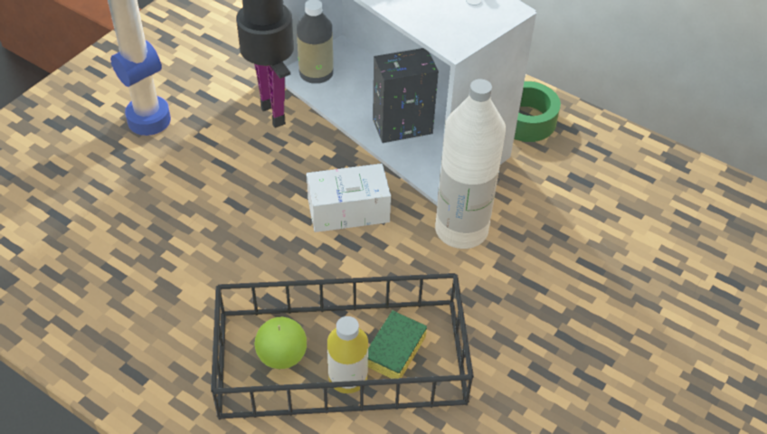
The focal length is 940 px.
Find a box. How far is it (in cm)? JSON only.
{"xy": [404, 94], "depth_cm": 158.5}
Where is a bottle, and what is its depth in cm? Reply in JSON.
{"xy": [315, 44], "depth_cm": 168.7}
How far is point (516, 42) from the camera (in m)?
1.427
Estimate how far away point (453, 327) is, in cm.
141.5
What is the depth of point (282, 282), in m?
1.375
